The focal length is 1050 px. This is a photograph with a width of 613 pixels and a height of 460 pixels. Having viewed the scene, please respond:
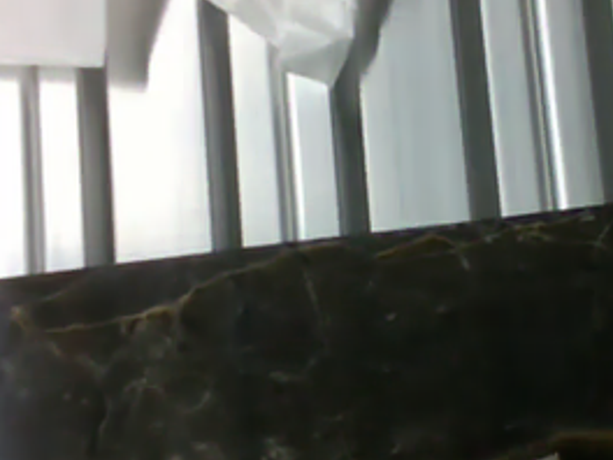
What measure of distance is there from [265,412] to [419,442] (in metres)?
0.047

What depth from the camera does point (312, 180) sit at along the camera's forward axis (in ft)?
1.065

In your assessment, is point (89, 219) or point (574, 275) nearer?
point (574, 275)

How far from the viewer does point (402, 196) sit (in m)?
0.317

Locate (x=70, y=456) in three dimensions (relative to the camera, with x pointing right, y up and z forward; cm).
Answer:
(-7.0, -6.8, 32.9)

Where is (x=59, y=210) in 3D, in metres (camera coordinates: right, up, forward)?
(-0.076, 0.006, 0.342)

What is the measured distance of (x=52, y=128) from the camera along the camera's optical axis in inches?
13.63

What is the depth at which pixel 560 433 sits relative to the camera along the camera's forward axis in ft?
0.969

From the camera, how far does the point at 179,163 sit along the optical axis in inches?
13.19

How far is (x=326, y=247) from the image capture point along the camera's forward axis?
1.048 feet

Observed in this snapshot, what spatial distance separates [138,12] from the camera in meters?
0.343

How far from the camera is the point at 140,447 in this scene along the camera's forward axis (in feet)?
1.064

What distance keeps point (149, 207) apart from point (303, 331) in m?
0.063

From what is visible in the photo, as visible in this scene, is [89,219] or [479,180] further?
[89,219]

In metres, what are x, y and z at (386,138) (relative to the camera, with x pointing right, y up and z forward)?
(0.024, 0.028, 0.321)

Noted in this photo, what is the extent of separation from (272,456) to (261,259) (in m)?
0.059

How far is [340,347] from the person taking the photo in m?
0.314

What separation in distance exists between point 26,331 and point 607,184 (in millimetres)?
183

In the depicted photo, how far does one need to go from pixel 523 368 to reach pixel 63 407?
0.139 metres

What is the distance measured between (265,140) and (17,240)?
0.084 metres

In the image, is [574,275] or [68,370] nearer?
[574,275]
